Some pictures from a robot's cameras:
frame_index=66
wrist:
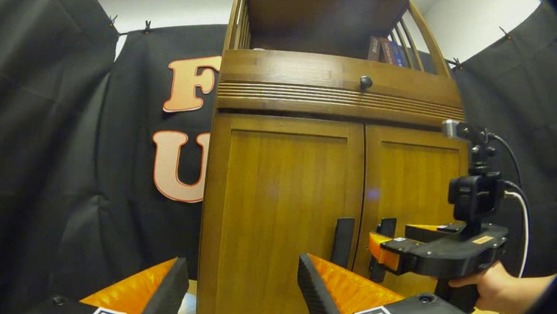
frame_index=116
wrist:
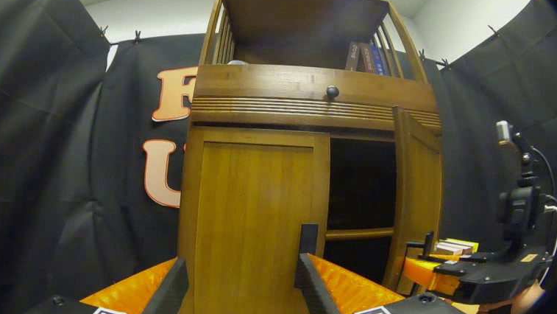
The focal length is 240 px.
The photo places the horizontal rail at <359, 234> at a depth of 464 millimeters.
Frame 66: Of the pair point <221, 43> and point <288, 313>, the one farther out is point <221, 43>.
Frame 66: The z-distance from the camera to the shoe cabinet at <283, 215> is 414 millimeters.
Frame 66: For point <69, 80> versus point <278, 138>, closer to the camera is point <278, 138>.
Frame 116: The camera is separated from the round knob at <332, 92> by 460 millimeters.
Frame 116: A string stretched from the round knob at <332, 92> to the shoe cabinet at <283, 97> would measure 104 millimeters.
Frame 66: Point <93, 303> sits 60 millimeters from the camera.
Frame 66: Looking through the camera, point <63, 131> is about 628 millimeters away.
